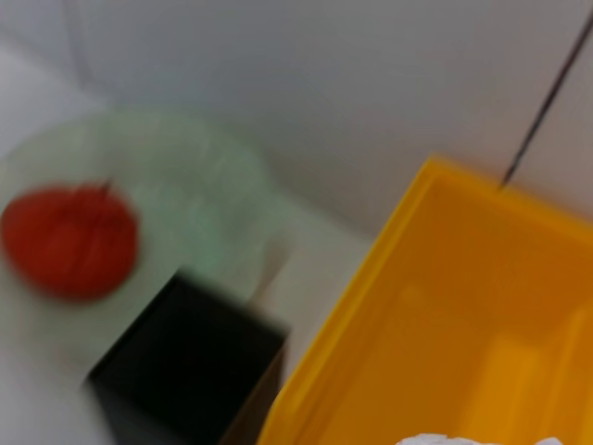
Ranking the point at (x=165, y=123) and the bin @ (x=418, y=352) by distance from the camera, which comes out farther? The point at (x=165, y=123).
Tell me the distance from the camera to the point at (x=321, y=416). 36.8 cm.
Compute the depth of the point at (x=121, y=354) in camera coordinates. 29.7 cm.
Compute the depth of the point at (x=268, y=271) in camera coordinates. 46.1 cm.
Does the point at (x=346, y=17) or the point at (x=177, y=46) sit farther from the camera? The point at (x=177, y=46).
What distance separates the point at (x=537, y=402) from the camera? 40.8 cm.
